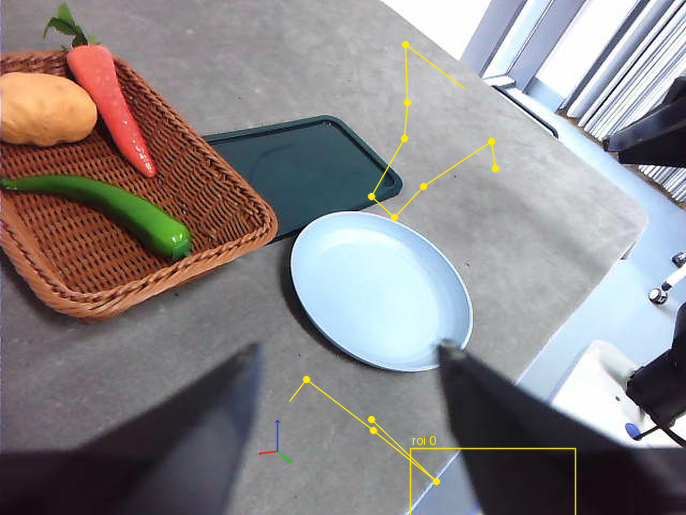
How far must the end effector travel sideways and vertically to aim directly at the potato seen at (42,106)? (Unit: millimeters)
left: 267, up: 47
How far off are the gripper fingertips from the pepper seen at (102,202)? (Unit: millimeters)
354
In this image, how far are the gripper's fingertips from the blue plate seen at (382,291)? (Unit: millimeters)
382
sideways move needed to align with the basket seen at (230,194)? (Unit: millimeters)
left: 112
